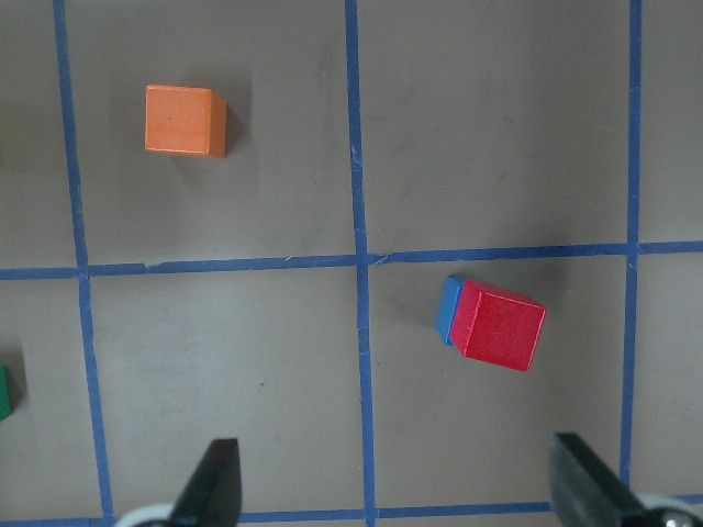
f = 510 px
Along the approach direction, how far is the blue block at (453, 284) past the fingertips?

roughly 26.1 centimetres

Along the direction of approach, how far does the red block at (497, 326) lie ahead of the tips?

roughly 19.7 centimetres

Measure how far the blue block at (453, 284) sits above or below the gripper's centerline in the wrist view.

up 1.1 centimetres

